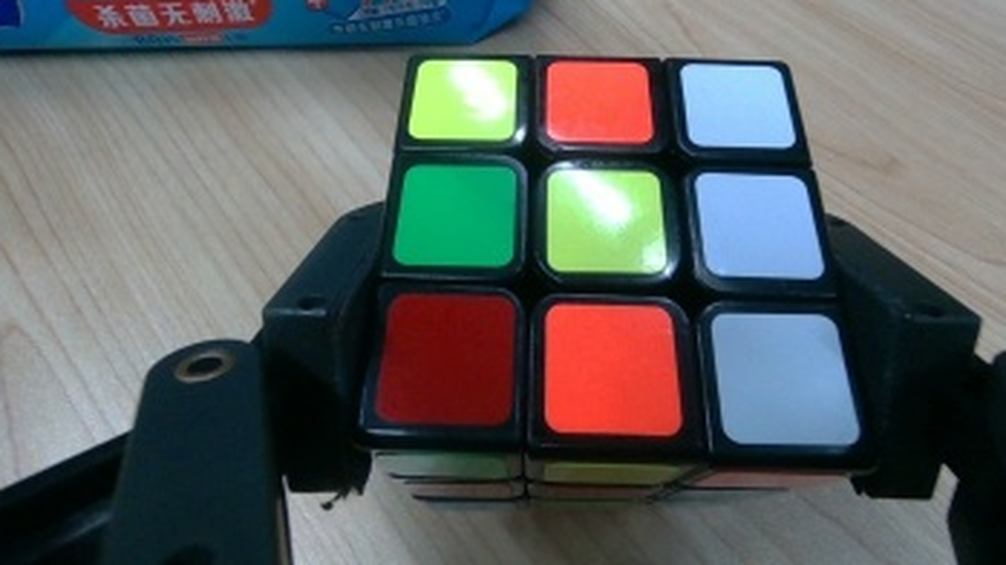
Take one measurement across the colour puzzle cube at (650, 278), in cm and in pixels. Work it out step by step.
Real span ~ 5.0 cm
Edge pixels: (379, 278), (834, 278)
Span in the image = 834 - 379 = 455 px
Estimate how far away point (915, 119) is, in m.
0.200
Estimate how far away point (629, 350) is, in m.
0.061
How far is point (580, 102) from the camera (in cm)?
7.6
